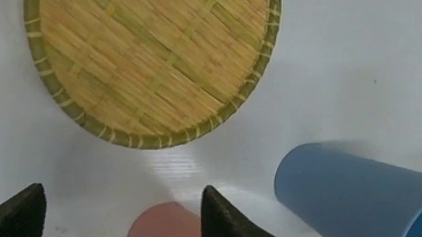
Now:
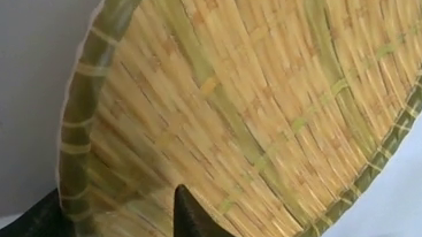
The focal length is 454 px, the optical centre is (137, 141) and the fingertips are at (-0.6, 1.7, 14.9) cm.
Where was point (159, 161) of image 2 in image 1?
[93, 53]
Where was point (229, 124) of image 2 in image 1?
[136, 33]
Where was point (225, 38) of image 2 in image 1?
out of view
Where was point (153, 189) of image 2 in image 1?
[96, 68]
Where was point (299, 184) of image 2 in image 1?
[209, 73]
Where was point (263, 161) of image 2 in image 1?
[173, 57]
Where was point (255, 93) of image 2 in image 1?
[147, 13]
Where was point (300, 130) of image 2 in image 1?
[194, 35]
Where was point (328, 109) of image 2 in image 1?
[209, 20]
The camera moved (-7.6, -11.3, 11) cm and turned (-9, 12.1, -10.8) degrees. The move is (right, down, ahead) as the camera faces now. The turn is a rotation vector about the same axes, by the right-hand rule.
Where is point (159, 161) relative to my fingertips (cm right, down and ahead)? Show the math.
Match in image 1: (93, 53)
Lens distortion: small
Without the rotation = (93, 53) rotated by (9, -12.1, 10.8) degrees = (15, -46)
Shift in y = -46 − 161 = -207 px
Pixels from centre = -46 − 141 = -187 px
Depth = (focal length × move down − pixels from centre × move ahead) ÷ shift = (454 × (-11.3) − (-187) × 11) ÷ (-207) = (-5130.2 − (-2057)) ÷ (-207) = -3073.2 ÷ (-207) = 14.8 cm
Right of the camera = (x − centre x) × depth ÷ focal length = (159 − 137) × 14.8 ÷ 454 = 0.7 cm
Down from the camera = (y − centre y) × depth ÷ focal length = (161 − 141) × 14.8 ÷ 454 = 0.7 cm
From the fingertips = (right, down, depth) − fingertips = (0.7, 0.7, 14.8) − (-0.6, 1.7, 14.9) = (1.3, -1.0, -0.1) cm
Between the fingers? maybe
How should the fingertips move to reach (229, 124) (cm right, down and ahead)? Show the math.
Match in image 1: (136, 33)
Lens distortion: small
Without the rotation = (136, 33) rotated by (9, -12.1, 10.8) degrees = (65, -56)
Shift in y = -56 − 124 = -180 px
Pixels from centre = -56 − 141 = -197 px
Depth = (focal length × move down − pixels from centre × move ahead) ÷ shift = (454 × (-11.3) − (-197) × 11) ÷ (-180) = (-5130.2 − (-2167)) ÷ (-180) = -2963.2 ÷ (-180) = 16.5 cm
Right of the camera = (x − centre x) × depth ÷ focal length = (229 − 137) × 16.5 ÷ 454 = 3.3 cm
Down from the camera = (y − centre y) × depth ÷ focal length = (124 − 141) × 16.5 ÷ 454 = -0.6 cm
From the fingertips = (right, down, depth) − fingertips = (3.3, -0.6, 16.5) − (-0.6, 1.7, 14.9) = (3.9, -2.3, 1.6) cm
Between the fingers? no
